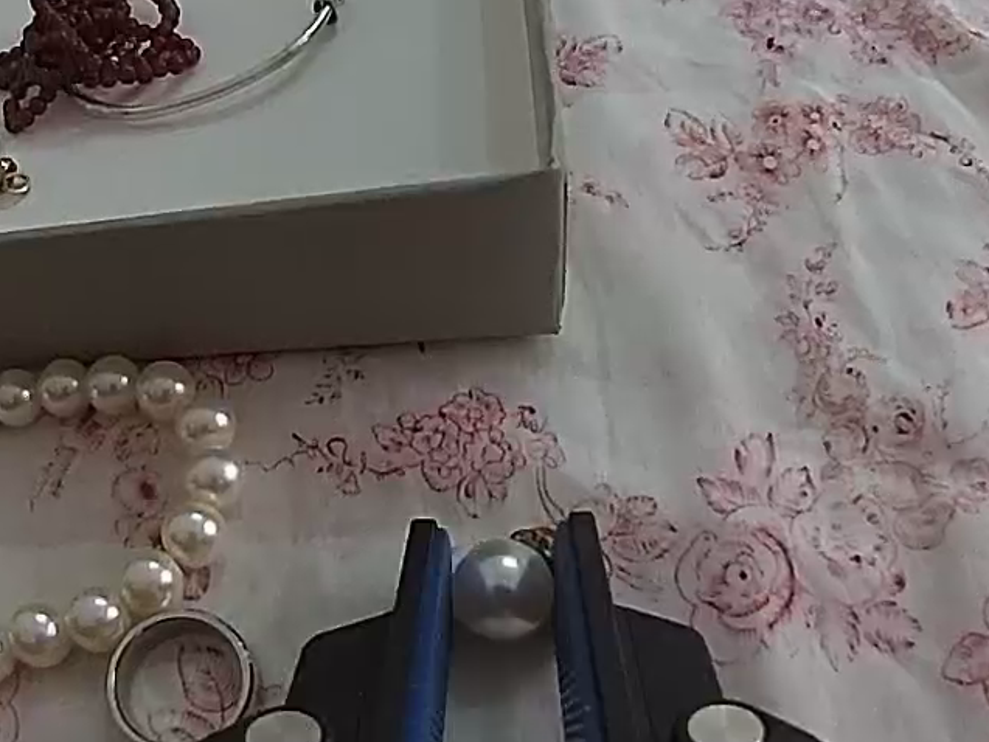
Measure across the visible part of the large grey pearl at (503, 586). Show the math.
True size ≈ 1.3 cm
Edge pixels: (503, 539), (503, 640)
Apparent size = 640 - 539 = 101 px
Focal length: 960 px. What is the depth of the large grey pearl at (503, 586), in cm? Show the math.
Distance from the camera = focal length * true size / apparent size = 960 * 1.3 / 101 = 12.4 cm
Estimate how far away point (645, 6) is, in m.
0.218
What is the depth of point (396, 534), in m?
0.135
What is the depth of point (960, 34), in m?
0.207
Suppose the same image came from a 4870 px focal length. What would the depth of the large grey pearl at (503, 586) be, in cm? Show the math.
Distance from the camera = focal length * true size / apparent size = 4870 * 1.3 / 101 = 62.7 cm
